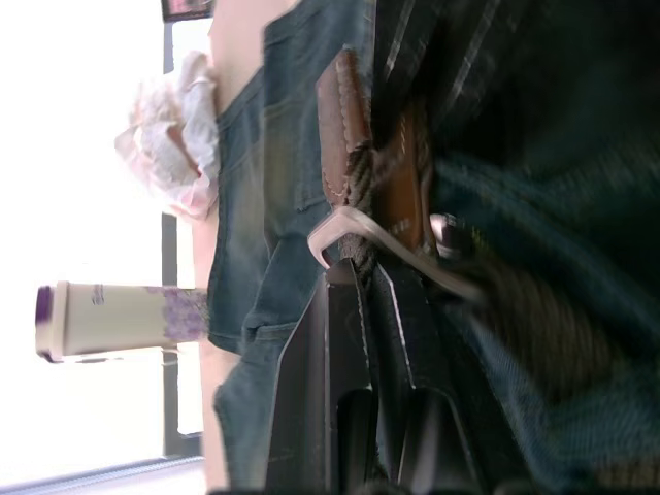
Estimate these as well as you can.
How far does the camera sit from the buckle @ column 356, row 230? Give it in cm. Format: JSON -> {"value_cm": 9.1}
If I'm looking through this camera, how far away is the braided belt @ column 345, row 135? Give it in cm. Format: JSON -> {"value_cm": 10.2}
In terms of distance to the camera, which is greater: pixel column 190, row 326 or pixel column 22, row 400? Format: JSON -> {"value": "pixel column 22, row 400"}
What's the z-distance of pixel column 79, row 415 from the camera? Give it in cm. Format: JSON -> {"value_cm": 63.0}
